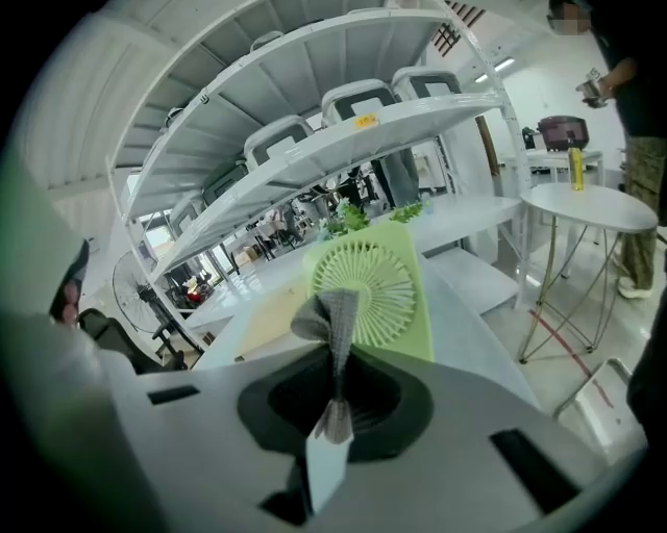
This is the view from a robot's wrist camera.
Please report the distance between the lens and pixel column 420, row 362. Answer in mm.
68 millimetres

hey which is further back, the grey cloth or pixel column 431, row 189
pixel column 431, row 189

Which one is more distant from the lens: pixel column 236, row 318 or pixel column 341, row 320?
pixel column 236, row 318

